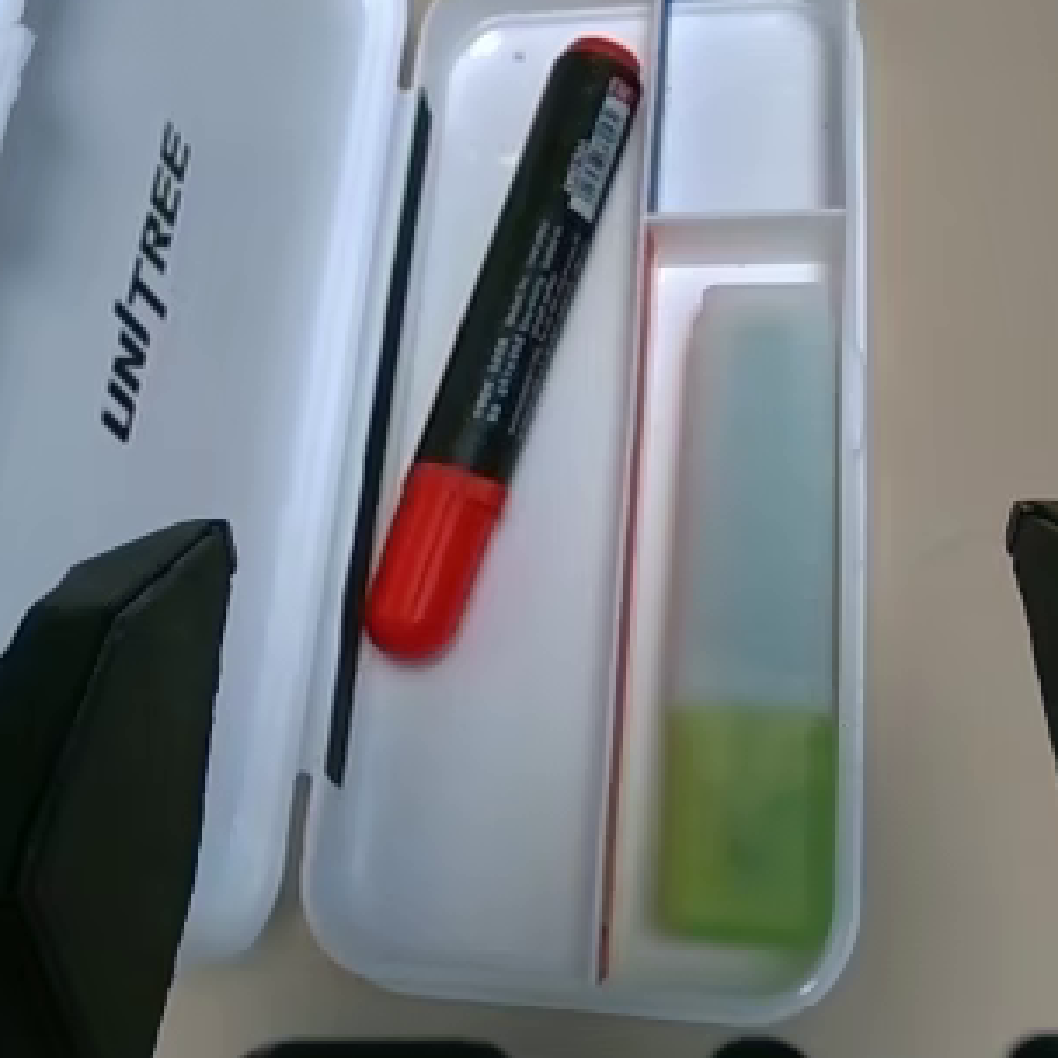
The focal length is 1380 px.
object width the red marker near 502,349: 1.7 cm
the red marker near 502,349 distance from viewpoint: 24.4 cm
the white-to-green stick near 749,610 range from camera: 22.7 cm
